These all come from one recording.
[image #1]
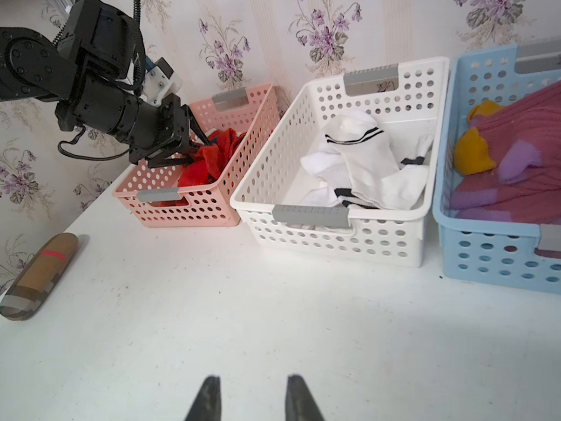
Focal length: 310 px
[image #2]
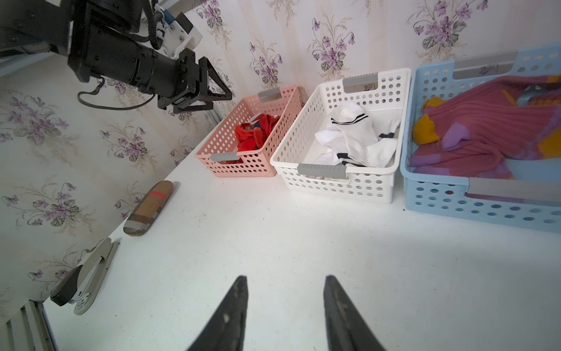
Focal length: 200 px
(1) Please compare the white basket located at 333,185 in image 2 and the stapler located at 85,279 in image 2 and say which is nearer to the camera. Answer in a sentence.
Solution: In the depth comparison of the white basket located at 333,185 in image 2 and the stapler located at 85,279 in image 2, the closer one is the white basket.
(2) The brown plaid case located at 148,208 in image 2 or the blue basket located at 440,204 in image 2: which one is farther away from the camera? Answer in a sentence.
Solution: Comparing the blue basket located at 440,204 in image 2 and the brown plaid case located at 148,208 in image 2, the more distant object is the brown plaid case.
